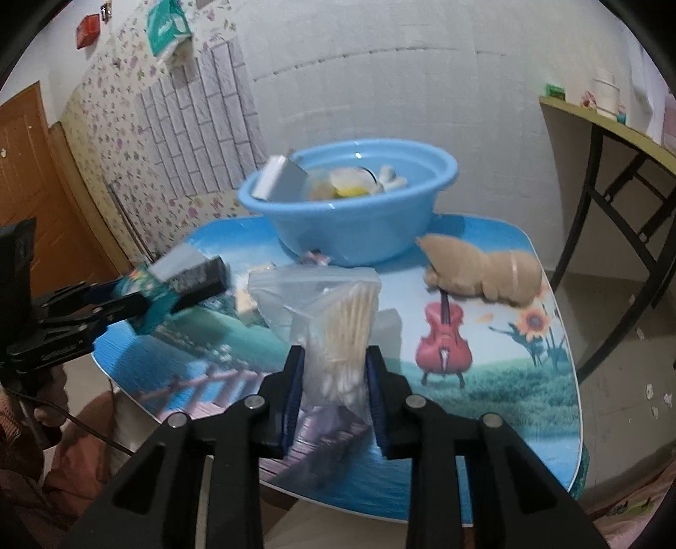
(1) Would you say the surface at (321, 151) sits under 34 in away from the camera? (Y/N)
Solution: Y
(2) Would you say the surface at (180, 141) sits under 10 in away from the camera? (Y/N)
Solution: N
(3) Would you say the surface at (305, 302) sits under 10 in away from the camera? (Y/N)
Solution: Y
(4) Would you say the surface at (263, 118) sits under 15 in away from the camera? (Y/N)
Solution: N
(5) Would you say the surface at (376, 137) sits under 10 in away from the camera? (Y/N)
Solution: N
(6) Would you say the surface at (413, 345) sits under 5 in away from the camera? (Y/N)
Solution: N
